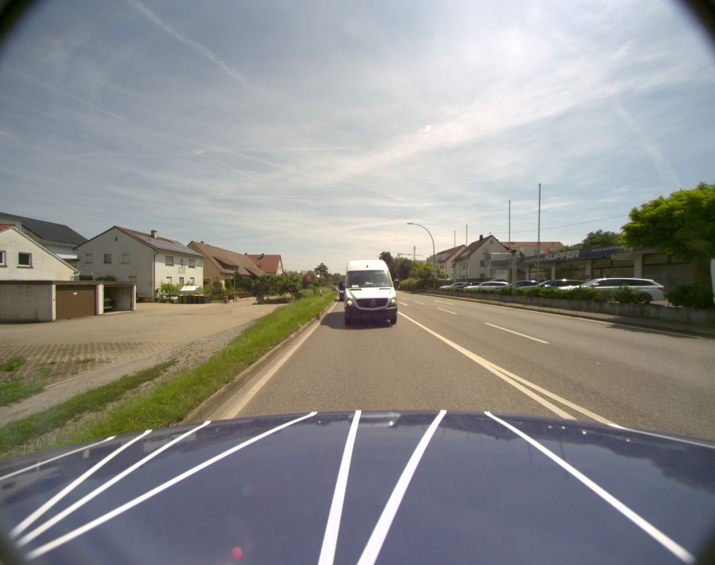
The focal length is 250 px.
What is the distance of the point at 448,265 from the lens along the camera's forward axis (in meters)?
75.7

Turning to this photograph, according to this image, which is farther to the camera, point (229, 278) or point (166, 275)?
point (229, 278)

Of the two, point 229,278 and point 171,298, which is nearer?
point 171,298

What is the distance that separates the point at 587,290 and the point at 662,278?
14.5 m

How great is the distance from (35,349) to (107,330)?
3.85m

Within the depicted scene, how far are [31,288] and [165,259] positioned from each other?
18.8m

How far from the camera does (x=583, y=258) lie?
23042mm

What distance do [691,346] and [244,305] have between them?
101 ft

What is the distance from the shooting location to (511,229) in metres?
18.0

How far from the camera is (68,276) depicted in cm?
2155

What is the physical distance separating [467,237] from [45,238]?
49.1m

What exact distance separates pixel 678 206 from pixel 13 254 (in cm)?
3614

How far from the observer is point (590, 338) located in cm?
702

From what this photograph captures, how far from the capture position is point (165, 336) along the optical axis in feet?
35.1

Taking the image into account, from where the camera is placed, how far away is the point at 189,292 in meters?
31.9

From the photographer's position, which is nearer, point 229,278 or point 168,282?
point 168,282

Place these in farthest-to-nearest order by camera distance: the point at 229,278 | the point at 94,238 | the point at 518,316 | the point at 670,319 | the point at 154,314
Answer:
the point at 229,278 > the point at 94,238 > the point at 154,314 > the point at 518,316 > the point at 670,319

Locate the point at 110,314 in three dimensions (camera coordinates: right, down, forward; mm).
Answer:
(-19494, 2256, 19685)

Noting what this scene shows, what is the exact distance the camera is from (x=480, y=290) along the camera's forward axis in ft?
69.5

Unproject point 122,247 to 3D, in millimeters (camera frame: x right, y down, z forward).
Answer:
(-28853, -4636, 30664)

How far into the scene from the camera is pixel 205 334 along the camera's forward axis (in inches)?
440

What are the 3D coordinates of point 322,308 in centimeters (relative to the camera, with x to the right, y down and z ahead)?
(-208, 135, 1451)

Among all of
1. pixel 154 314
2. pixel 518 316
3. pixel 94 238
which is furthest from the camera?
pixel 94 238
